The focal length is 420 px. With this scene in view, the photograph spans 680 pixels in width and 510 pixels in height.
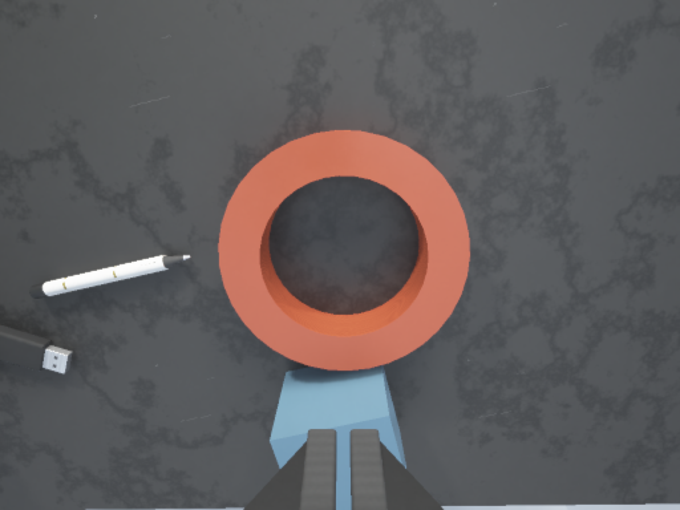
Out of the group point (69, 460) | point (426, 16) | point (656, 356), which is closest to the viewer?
point (426, 16)

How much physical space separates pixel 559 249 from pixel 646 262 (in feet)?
0.148

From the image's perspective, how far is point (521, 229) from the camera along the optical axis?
0.206 m

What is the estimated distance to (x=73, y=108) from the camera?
192 mm

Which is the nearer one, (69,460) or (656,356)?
(656,356)

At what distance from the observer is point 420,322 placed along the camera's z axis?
7.69 inches

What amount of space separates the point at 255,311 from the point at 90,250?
9.4 cm

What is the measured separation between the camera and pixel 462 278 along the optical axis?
189mm

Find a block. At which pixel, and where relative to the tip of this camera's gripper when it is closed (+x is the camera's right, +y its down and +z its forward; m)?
(338, 411), offset (-0.002, 0.031, 0.101)

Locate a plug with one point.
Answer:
(32, 351)

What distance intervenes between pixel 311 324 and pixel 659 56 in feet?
0.649

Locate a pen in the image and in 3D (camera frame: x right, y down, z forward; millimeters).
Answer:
(104,275), at (-118, 10, 208)

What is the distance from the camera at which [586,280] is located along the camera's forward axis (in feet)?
0.702

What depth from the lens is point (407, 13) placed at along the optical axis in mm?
179

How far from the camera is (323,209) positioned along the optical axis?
20.5 centimetres

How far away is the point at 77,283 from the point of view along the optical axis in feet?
0.687

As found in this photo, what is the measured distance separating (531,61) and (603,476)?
24.0 centimetres

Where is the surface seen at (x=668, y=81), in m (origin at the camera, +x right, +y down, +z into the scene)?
(0.147, -0.078, 0.186)

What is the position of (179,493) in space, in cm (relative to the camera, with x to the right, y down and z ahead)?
(-9.9, 14.8, 25.7)
